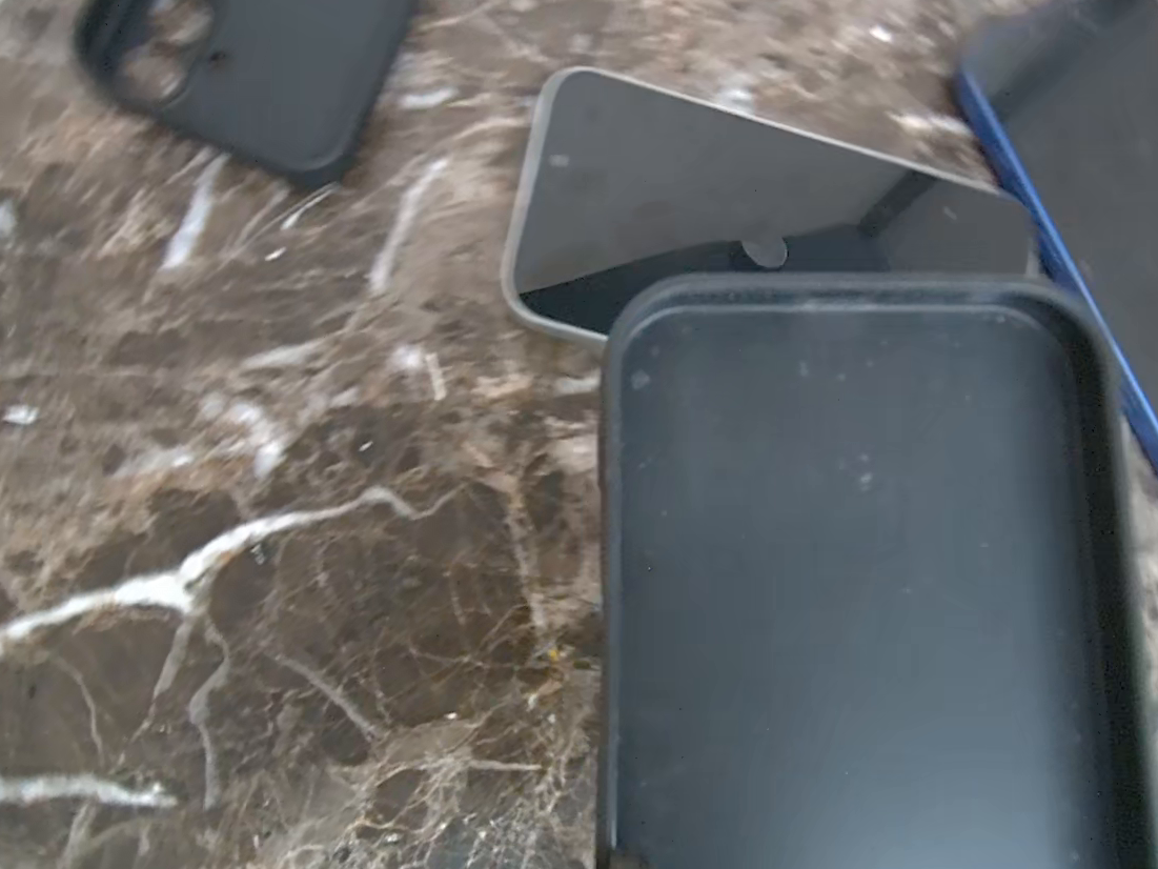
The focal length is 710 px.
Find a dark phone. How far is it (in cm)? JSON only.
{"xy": [1102, 129], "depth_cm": 21.1}
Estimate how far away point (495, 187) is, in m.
0.199
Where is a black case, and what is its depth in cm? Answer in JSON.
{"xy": [877, 774], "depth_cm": 10.1}
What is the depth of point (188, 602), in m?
0.176
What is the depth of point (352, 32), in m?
0.198
